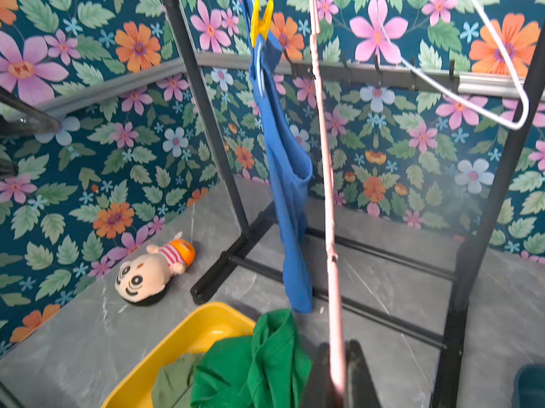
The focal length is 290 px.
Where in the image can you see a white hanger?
(525, 110)

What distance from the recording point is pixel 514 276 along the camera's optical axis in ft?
1.917

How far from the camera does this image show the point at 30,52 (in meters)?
0.705

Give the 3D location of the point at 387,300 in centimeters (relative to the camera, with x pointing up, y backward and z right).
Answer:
(-19.8, -62.0, 25.7)

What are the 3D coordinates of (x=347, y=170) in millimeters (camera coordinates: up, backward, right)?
(93, -828, 224)

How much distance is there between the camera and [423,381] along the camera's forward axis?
1.625ft

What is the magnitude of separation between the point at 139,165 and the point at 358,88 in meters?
0.662

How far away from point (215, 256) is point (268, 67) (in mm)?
574

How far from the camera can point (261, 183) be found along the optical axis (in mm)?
1063

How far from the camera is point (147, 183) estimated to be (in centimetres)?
98.4

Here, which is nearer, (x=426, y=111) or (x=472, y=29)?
(x=472, y=29)

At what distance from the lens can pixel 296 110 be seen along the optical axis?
82.1 centimetres

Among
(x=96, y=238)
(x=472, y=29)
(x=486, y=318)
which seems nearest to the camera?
(x=472, y=29)

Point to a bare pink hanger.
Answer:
(326, 190)

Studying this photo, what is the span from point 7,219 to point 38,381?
0.322 metres

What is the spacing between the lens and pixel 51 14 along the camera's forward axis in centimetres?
71.0

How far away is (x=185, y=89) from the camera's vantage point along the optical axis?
0.985 metres

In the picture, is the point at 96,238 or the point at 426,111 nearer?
the point at 426,111

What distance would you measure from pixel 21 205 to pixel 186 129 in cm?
43.8
